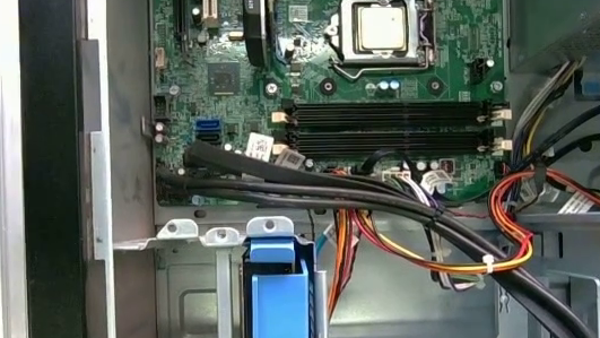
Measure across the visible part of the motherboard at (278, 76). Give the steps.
Real size ≈ 24.4 cm
Opposite edges: (153, 76), (504, 76)
Size in the image = 504 - 153 = 351 px
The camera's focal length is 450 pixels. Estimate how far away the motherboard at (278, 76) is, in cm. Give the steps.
Depth = focal length * real size / size in the image = 450 * 24.4 / 351 = 31.3 cm
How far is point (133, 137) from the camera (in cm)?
26.1
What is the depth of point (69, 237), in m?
0.15
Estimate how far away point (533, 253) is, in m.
0.28
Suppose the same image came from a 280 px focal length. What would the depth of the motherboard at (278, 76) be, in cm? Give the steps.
Depth = focal length * real size / size in the image = 280 * 24.4 / 351 = 19.5 cm
